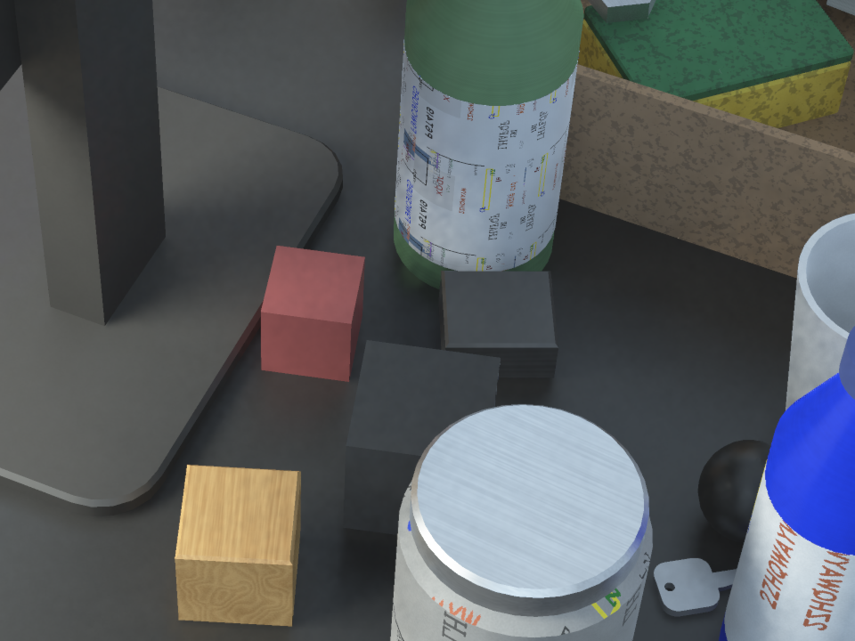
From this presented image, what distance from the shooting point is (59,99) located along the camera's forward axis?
81.7cm

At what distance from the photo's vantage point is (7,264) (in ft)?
3.042

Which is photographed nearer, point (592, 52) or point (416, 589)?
point (416, 589)

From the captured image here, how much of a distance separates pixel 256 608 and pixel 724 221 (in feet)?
0.900

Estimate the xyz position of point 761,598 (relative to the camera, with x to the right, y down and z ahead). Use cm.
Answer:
(11.7, 9.7, 77.8)

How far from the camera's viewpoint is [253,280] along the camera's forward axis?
0.928 m

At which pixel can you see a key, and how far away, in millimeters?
(689, 586), 846 millimeters

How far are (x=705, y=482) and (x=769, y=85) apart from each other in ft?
0.721

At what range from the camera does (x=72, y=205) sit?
85.9 centimetres

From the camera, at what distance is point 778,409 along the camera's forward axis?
2.985ft

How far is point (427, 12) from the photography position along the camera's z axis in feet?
2.790

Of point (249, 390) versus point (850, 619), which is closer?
point (850, 619)

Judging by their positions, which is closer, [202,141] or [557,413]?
[557,413]

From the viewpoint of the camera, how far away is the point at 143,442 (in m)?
0.870

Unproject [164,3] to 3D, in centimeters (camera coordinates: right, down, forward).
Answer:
(-12.4, -15.0, 105.3)

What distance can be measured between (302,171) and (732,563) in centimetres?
25.9

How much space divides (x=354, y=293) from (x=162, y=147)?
0.138m

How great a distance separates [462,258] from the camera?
3.033ft
